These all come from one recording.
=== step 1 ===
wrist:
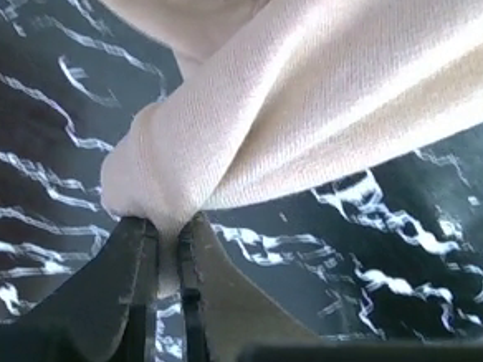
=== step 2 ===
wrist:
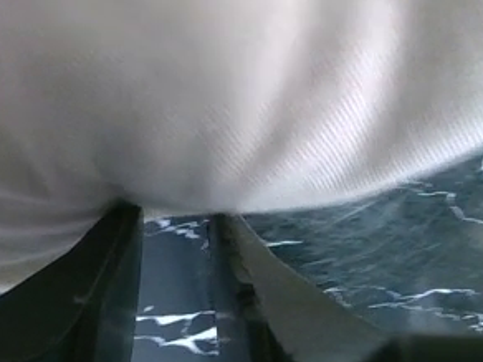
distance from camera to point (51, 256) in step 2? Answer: approx. 15.5 centimeters
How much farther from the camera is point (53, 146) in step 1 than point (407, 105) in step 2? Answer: 11.5 centimeters
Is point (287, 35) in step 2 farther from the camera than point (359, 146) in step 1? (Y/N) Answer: N
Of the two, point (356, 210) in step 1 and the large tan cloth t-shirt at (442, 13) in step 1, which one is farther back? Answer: point (356, 210) in step 1
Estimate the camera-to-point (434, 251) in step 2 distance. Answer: approx. 21.5 centimeters
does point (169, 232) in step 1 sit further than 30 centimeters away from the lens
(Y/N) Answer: N
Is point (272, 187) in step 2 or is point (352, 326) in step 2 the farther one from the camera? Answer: point (272, 187) in step 2
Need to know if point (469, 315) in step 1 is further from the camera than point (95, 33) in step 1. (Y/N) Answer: Y
